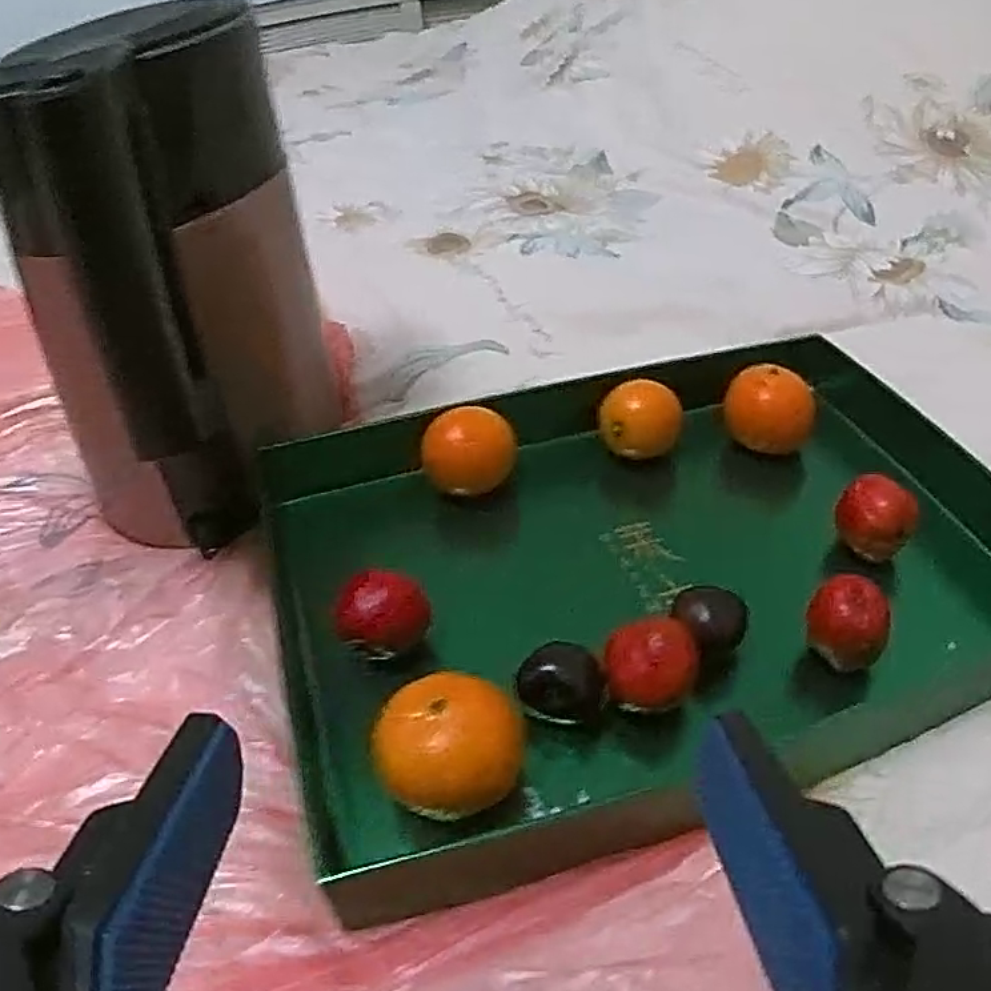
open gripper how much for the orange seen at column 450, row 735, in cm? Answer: Probably around 4.5 cm.
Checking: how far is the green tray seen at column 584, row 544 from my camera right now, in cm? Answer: Roughly 34.1 cm.
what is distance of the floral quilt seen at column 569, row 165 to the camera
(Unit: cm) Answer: The floral quilt seen at column 569, row 165 sits about 69.3 cm away.
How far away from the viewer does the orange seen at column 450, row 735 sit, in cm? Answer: That's 22.8 cm.
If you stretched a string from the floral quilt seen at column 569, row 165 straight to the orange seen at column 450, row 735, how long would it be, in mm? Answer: About 605 mm apart.
